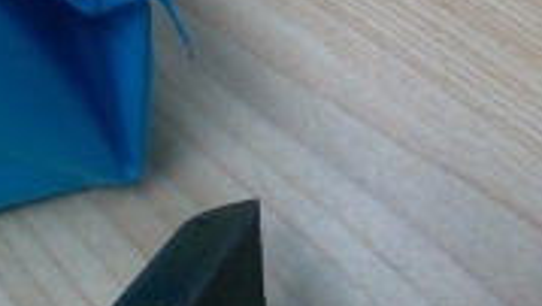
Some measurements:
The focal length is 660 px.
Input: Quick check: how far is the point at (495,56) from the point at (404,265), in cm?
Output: 5.2cm
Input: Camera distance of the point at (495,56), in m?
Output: 0.133m
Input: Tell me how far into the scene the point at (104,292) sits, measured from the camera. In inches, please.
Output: 4.5in
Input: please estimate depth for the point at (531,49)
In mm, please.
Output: 133mm
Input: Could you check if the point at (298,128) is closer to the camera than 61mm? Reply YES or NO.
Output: NO
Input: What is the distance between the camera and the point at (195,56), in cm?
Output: 14.4cm
